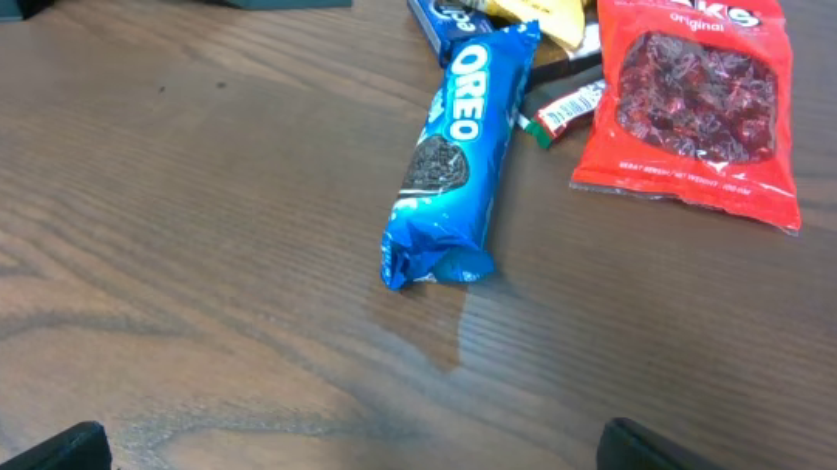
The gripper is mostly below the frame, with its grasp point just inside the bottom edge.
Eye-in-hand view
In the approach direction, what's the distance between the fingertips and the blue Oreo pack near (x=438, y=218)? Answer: approx. 123 mm
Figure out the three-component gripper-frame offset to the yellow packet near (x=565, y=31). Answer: right 128 mm, up 81 mm, forward 259 mm
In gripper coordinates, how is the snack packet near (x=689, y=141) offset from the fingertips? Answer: right 170 mm, up 29 mm, forward 183 mm
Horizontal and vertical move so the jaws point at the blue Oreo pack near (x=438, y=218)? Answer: right 36 mm, up 8 mm
